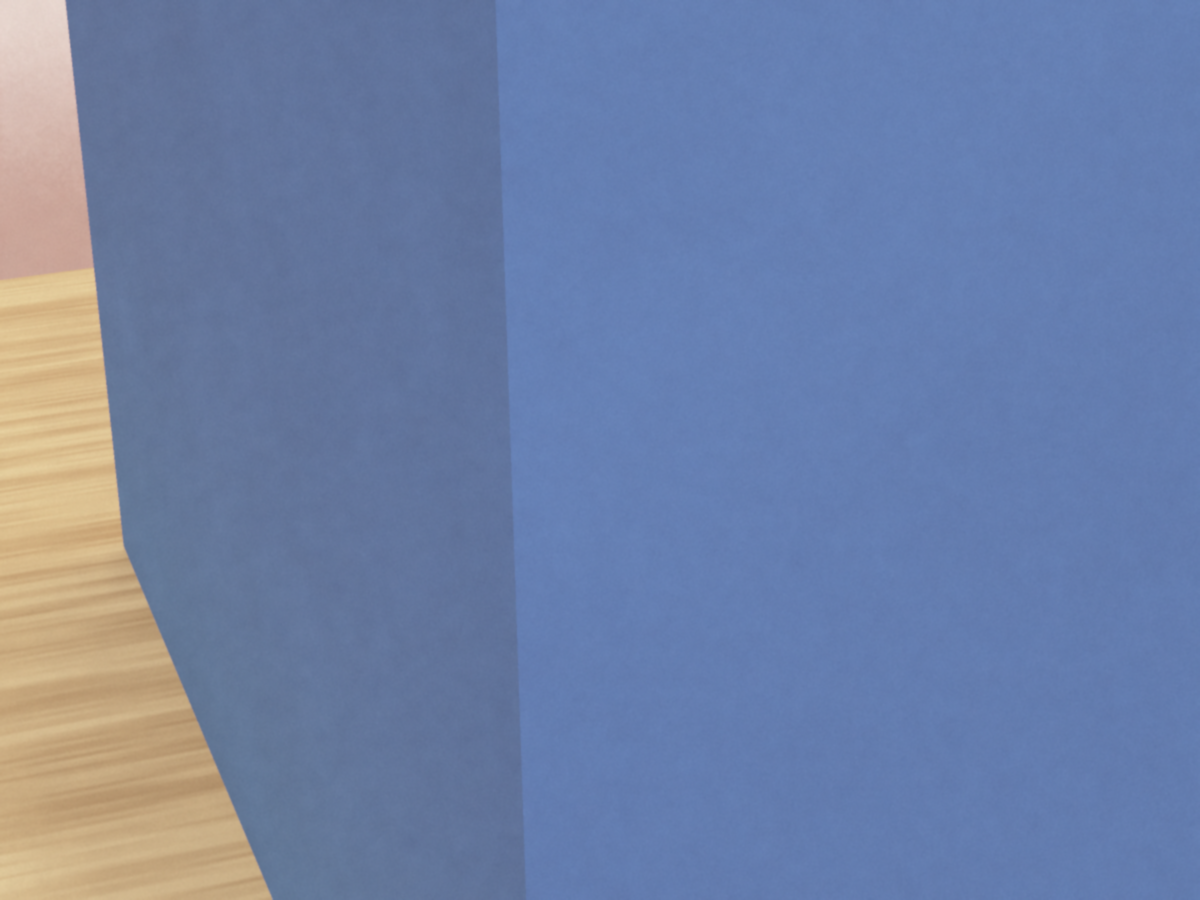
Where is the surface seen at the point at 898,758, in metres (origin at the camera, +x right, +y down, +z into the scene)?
(0.034, 0.036, 0.300)

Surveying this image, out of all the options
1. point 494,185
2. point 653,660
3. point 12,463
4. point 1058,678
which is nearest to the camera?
point 494,185

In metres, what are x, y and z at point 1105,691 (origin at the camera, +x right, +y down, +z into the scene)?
(0.060, 0.028, 0.306)

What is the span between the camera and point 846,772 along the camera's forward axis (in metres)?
0.298

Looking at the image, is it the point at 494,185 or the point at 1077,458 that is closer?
the point at 494,185

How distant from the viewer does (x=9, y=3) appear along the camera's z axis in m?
0.891

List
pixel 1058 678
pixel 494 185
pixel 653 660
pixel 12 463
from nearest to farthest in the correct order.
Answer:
pixel 494 185 → pixel 653 660 → pixel 1058 678 → pixel 12 463

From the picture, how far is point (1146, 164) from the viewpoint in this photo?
10.96 inches

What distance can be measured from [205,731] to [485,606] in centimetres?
23.7

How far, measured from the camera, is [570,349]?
26.4cm

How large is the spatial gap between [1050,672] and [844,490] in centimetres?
3.9

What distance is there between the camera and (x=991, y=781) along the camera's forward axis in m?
0.306

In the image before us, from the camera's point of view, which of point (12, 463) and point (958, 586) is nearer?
point (958, 586)

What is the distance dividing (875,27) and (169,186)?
0.693ft

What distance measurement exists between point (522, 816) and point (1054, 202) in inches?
3.46

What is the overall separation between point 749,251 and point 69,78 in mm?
682

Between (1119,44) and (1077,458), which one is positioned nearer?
(1119,44)

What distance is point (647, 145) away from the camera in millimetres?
257

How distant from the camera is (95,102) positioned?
516mm

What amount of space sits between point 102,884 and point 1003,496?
0.236 meters

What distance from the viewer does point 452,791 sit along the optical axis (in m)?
0.316

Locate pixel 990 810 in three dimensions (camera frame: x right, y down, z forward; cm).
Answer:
(4.6, 4.3, 30.8)

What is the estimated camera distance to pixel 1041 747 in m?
0.307
